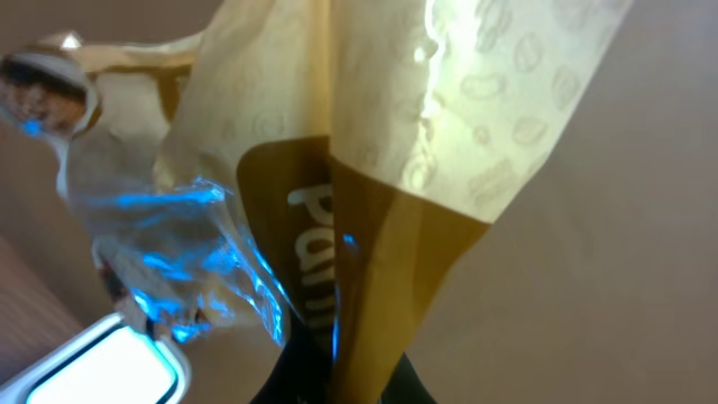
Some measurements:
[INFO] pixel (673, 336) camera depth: 0.294 metres.
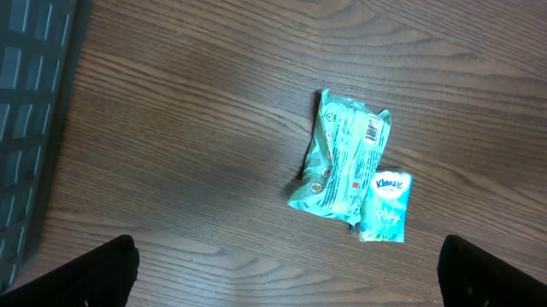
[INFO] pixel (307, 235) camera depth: 0.309 metres.
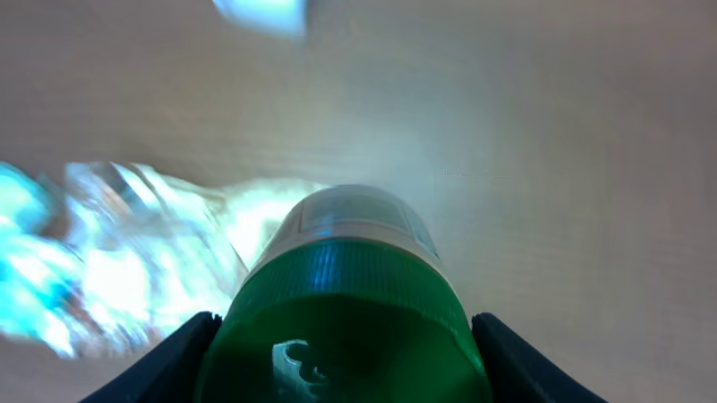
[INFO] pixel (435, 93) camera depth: 0.333 metres.
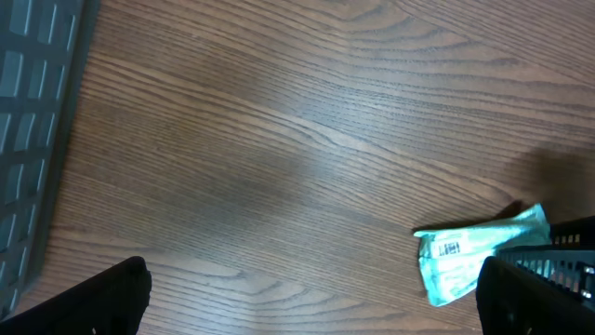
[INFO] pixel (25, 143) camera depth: 0.204 metres.
